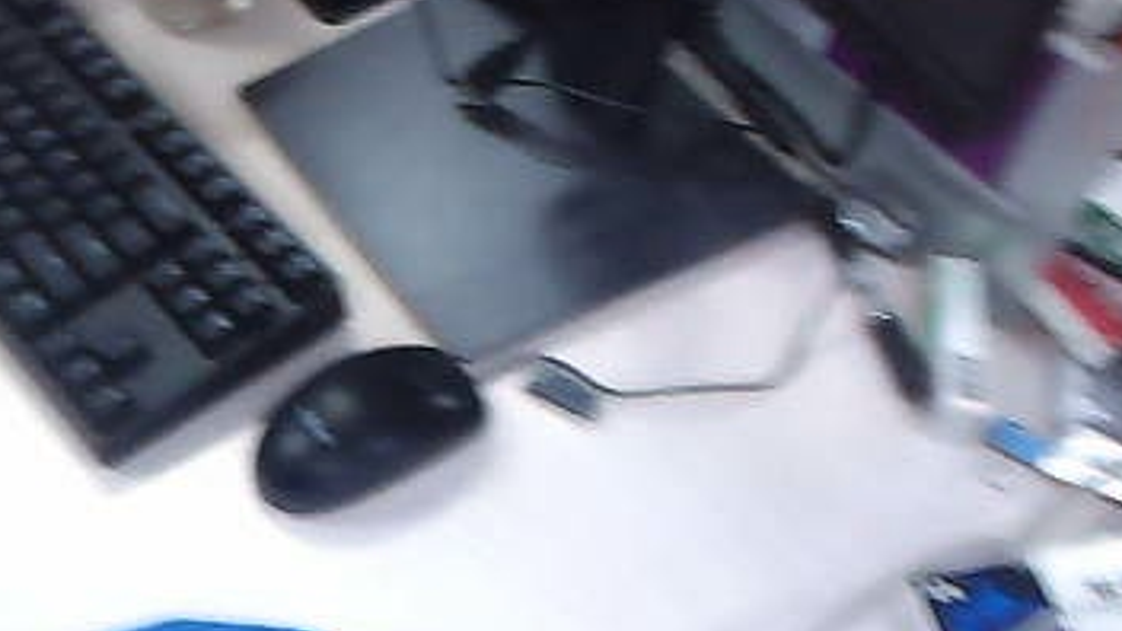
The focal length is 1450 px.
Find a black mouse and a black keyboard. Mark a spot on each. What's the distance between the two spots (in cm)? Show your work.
Black mouse: at (368, 425), depth ~ 62.7 cm
Black keyboard: at (46, 173), depth ~ 70.6 cm
Gap in the image plane ~ 19.8 cm
Depth gap = 70.6 - 62.7 = 7.9 cm
Total distance = sqrt(gap in the image plane**2 + depth gap**2) = sqrt(19.8**2 + 7.9**2) = 21.3 cm
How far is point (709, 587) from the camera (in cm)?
62.4
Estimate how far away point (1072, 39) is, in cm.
61.0
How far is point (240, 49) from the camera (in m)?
0.820
